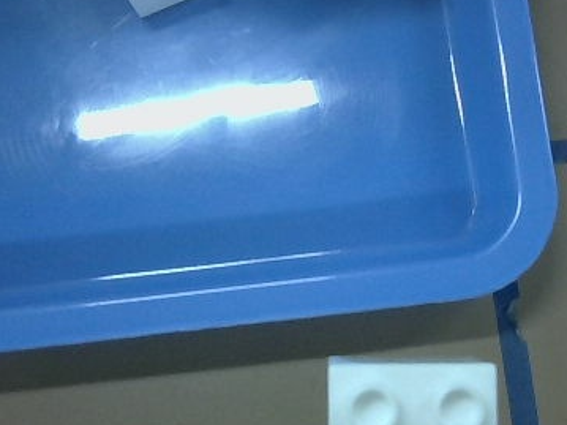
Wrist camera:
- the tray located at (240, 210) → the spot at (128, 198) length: 4 cm.
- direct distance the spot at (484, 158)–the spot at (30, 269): 18 cm.
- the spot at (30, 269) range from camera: 29 cm.
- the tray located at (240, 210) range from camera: 29 cm.
